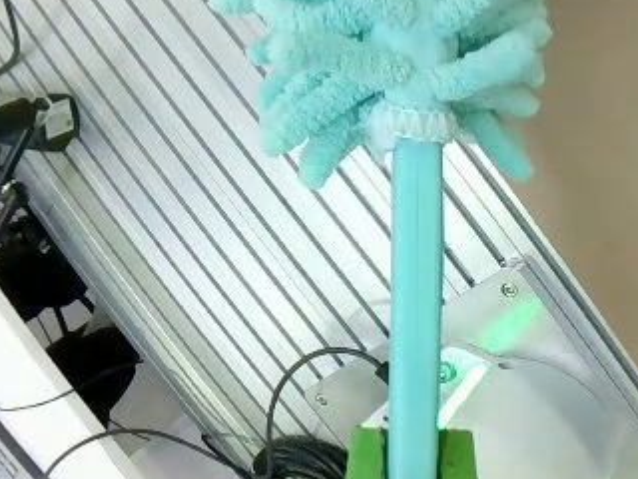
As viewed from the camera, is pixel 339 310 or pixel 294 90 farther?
pixel 339 310

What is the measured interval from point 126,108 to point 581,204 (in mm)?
437

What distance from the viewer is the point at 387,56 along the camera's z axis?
120 millimetres

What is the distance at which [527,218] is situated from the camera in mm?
461

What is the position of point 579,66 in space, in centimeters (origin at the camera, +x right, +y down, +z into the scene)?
(10.2, -6.9, 26.9)

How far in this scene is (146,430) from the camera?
0.712m

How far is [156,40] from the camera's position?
0.565m

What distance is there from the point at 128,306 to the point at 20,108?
0.280 metres

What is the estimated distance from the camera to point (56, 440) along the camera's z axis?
2.310ft

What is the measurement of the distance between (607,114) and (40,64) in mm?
550

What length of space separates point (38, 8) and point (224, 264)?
0.967 feet

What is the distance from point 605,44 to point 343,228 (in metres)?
0.311

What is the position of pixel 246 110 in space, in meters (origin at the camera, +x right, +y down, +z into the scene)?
(-0.056, -0.098, 0.547)

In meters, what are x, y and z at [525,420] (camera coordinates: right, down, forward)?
(0.140, 0.122, 0.471)

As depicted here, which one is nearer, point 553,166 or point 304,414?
point 553,166

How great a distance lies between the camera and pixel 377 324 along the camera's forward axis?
0.571m

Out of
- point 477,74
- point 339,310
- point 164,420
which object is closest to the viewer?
point 477,74

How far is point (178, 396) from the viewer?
0.746 m

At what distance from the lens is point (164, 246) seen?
667 mm

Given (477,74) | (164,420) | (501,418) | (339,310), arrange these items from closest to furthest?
(477,74), (501,418), (339,310), (164,420)

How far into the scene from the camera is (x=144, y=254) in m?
0.688

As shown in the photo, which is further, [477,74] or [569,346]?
[569,346]

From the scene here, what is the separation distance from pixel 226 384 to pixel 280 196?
234 millimetres
